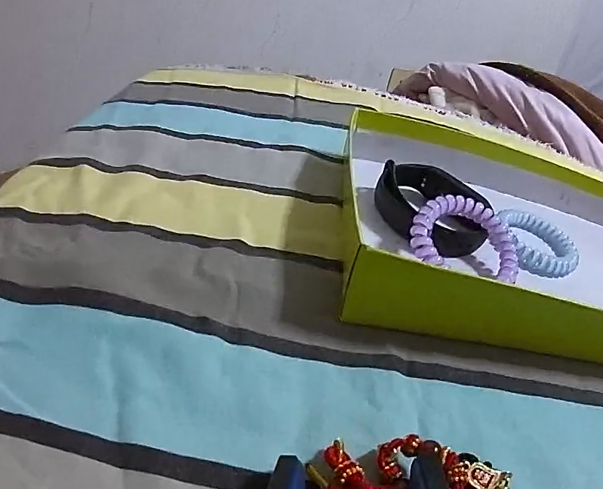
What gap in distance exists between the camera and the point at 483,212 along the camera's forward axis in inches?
8.00

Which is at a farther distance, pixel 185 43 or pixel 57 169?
pixel 185 43

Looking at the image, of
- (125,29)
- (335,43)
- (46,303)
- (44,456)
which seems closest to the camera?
(44,456)

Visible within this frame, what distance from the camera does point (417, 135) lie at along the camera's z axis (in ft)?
0.899

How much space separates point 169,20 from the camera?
3.375 feet

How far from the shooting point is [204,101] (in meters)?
0.329

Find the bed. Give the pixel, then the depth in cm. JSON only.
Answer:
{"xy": [103, 361], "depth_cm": 13.8}

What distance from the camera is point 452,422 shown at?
13.9cm

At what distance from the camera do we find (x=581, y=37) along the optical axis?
5.001 feet

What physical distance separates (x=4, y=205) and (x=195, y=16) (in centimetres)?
103.2

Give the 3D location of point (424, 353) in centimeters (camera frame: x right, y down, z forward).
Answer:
(4.5, 4.0, 16.1)

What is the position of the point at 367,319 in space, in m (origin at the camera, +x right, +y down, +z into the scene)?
(0.024, 0.028, 0.165)

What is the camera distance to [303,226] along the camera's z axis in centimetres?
21.4

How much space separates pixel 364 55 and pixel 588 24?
1.069 m

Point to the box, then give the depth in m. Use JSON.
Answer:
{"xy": [510, 316], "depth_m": 0.156}

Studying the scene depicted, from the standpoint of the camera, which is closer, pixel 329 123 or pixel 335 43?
pixel 329 123

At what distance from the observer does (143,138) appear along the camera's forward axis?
0.879 ft

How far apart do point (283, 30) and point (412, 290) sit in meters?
1.188

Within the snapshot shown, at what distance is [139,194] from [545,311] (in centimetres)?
19.0
